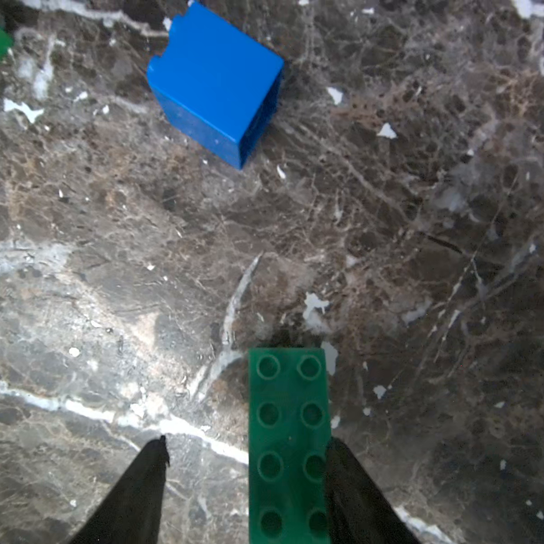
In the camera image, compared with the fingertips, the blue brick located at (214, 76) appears higher.
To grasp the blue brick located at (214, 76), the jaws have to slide left.
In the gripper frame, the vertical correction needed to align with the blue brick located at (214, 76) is 3.9 inches up.
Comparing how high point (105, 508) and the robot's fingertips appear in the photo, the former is lower.
